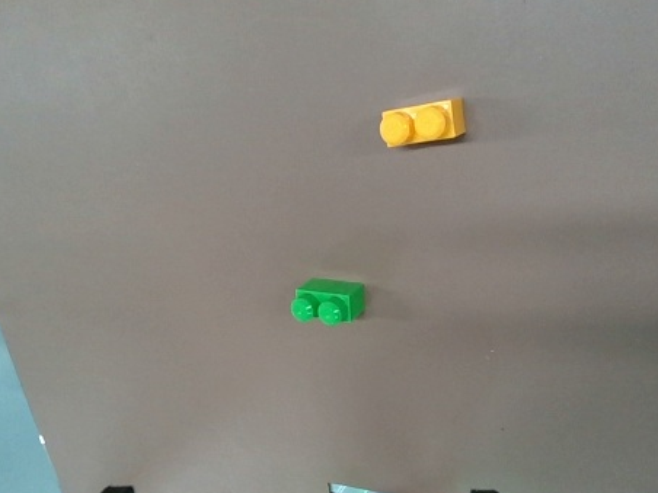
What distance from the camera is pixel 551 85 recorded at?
18.35 inches

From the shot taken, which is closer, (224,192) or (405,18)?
(405,18)

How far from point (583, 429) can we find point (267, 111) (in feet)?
1.474

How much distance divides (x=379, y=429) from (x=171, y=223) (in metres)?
0.351

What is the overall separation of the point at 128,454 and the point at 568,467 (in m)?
0.662

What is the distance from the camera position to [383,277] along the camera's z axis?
584mm

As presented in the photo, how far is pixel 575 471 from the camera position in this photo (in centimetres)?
55.3

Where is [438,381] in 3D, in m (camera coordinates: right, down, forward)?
(0.118, 0.145, 0.593)

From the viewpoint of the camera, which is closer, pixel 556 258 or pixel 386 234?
pixel 556 258

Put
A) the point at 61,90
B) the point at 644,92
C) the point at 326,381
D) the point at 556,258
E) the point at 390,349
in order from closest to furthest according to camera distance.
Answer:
1. the point at 644,92
2. the point at 556,258
3. the point at 390,349
4. the point at 326,381
5. the point at 61,90

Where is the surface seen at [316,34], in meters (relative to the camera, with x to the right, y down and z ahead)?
(-0.011, -0.198, 0.542)

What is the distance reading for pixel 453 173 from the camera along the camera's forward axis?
52.2 cm

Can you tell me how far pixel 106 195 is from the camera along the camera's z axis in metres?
0.723

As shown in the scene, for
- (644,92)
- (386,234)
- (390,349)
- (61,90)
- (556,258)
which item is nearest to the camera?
(644,92)

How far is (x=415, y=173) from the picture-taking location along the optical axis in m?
0.538

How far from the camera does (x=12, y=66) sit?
729mm

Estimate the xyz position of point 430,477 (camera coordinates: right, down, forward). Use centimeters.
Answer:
(11.8, 27.0, 63.6)

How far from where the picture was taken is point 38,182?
772 millimetres

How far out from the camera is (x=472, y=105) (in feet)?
1.635

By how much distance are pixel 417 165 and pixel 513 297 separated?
155 mm

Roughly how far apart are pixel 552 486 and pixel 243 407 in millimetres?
387

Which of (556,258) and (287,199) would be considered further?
(287,199)

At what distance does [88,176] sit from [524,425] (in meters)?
0.599
